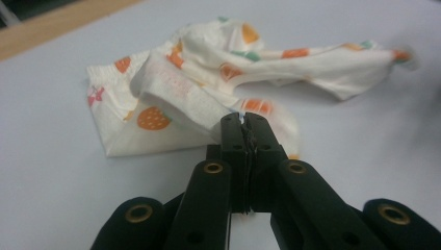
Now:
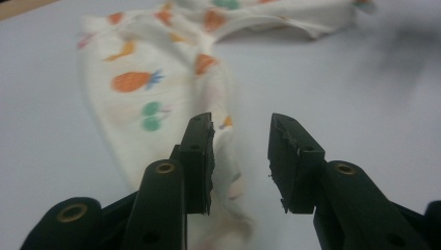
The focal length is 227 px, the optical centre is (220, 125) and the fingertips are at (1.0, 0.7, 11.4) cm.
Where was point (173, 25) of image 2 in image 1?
[187, 71]
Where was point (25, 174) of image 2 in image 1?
out of view
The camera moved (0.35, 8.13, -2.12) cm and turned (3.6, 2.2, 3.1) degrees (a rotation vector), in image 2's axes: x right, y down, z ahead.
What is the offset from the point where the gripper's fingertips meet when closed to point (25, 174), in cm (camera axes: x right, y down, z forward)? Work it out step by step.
Match in image 1: out of view, so can't triangulate
Estimated depth ~ 15.0 cm
Right of the camera ~ -13.1 cm
Down from the camera ~ 3.3 cm
Offset = (right, down, depth) - fingertips = (-13.1, 3.3, 15.0) - (1.0, 0.7, 11.4) = (-14.1, 2.6, 3.6) cm
Between the fingers? no
